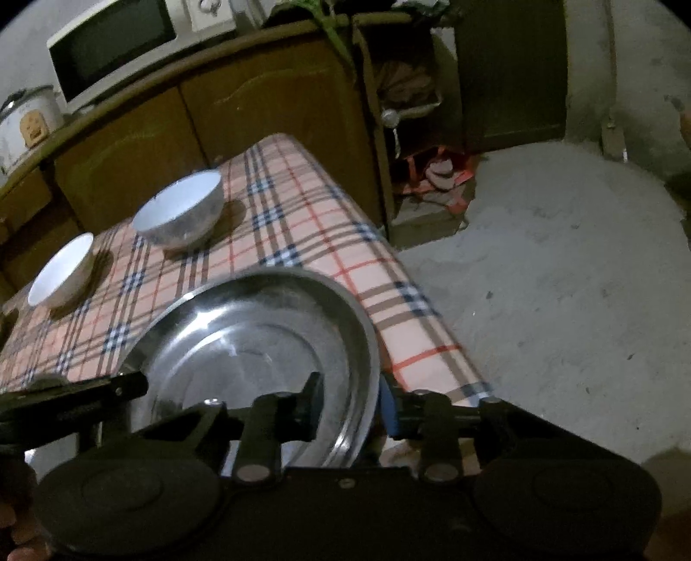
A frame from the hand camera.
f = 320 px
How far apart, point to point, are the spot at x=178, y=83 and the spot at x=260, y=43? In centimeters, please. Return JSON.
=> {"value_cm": 18.6}
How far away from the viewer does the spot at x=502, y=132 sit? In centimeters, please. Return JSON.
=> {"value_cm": 133.5}
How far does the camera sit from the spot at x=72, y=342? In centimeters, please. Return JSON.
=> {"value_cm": 29.3}
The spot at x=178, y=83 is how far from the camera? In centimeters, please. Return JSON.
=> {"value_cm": 48.0}
